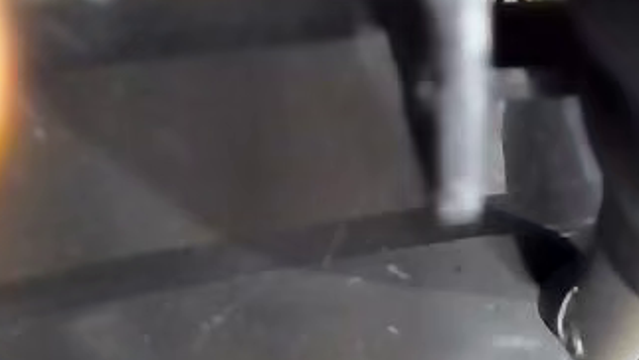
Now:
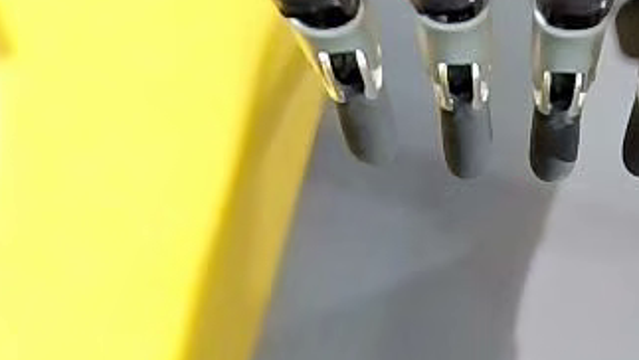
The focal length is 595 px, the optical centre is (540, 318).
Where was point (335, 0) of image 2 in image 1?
on the gripper
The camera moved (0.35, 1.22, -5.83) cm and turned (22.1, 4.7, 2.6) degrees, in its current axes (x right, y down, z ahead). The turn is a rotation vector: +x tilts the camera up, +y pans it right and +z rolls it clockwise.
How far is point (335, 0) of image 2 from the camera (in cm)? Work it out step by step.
Same point in image 1: it moves with the camera, so can't triangulate
Estimated depth: about 10.5 cm
